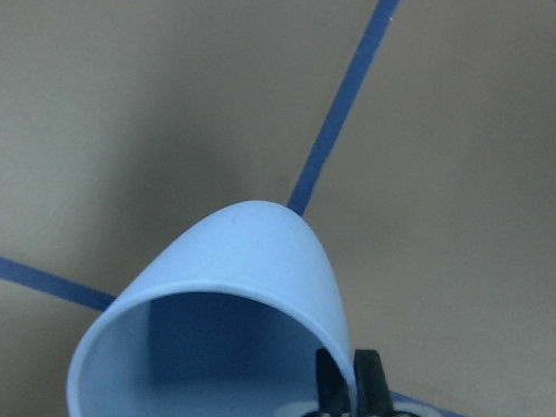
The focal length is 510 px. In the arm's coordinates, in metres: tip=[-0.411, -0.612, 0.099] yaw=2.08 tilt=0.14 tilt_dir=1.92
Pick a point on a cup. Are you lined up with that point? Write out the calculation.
Cup: at (209, 341)
Going straight down, the gripper lands at: (324, 333)
Offset right in the picture ≈ -0.045 m
Offset up in the picture ≈ -0.007 m
Picture right, in the arm's axes = (cos(yaw), sin(yaw)) = (cos(2.08), sin(2.08)) = (-0.487, 0.873)
Picture up, in the arm's axes = (-sin(yaw), cos(yaw)) = (-0.873, -0.487)
Move = offset right * picture right + offset up * picture up = -0.045 * (-0.487, 0.873) + (-0.007) * (-0.873, -0.487) = (0.028, -0.036) m
Goal = tip + move = (-0.411, -0.612) + (0.028, -0.036) = (-0.383, -0.648) m
Length of the move = sqrt(0.028^2 + (-0.036)^2) = 0.046 m
Lined up (within 0.02 m)? 0.046 >= 0.02, so no
